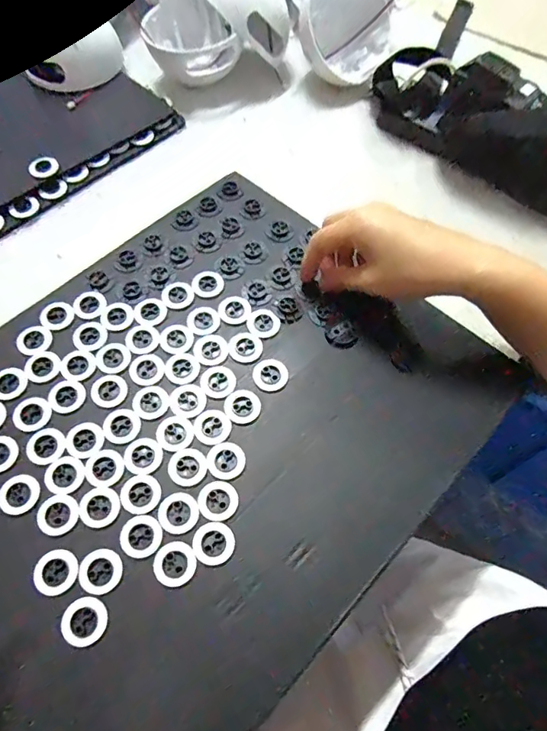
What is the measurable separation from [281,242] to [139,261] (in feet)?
0.44

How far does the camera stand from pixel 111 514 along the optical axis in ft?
1.05

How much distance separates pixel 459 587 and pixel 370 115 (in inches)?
21.12

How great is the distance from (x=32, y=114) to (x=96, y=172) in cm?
9.3

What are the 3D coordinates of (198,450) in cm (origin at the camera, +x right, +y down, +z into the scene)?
(-5.7, 6.5, 34.5)

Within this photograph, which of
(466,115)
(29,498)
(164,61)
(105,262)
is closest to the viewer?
(29,498)

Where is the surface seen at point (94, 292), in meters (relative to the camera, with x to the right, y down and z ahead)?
(-0.160, -0.064, 0.415)

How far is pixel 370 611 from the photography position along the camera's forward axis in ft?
1.52

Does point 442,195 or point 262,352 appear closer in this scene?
point 262,352

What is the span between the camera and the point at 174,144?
526 millimetres

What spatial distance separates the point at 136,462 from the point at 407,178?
1.323ft

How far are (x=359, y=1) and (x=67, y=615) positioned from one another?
67.5 centimetres

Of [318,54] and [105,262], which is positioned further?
[318,54]

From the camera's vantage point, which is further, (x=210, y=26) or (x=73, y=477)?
(x=210, y=26)

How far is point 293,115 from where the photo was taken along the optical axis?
1.831 feet

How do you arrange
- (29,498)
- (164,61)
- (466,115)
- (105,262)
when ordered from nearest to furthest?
(29,498), (105,262), (466,115), (164,61)

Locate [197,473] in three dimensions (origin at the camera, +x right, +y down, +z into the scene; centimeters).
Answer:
(-5.7, 8.1, 33.6)

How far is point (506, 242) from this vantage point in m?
0.48

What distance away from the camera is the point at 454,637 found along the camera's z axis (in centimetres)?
44.2

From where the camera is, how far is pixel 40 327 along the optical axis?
395 millimetres

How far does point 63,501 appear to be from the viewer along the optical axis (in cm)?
32.3

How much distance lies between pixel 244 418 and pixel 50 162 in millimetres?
339

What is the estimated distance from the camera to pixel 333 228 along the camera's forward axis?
369 mm
